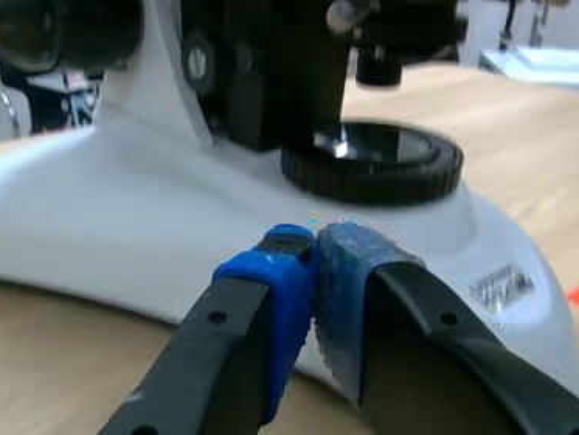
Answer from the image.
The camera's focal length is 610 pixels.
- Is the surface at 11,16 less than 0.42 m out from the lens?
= yes
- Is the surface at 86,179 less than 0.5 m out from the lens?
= yes
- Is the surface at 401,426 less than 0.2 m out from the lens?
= yes
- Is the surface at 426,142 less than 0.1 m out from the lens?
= no
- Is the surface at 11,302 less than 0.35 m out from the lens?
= yes
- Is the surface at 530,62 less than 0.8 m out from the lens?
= no
